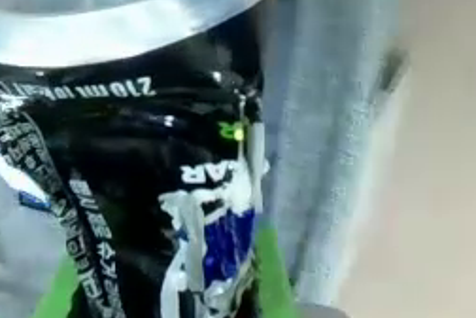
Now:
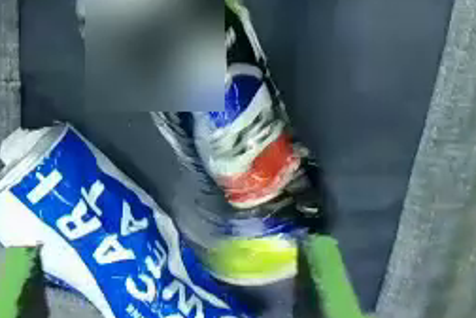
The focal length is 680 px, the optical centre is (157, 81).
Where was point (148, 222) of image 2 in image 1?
hidden
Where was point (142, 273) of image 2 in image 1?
hidden
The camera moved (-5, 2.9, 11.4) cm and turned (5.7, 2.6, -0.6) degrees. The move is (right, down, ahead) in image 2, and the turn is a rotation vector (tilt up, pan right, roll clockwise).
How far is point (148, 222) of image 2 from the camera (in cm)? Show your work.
In image 1: hidden, so can't triangulate
Depth ~ 25.5 cm
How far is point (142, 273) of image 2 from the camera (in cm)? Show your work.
In image 1: hidden, so can't triangulate
Depth ~ 24.9 cm
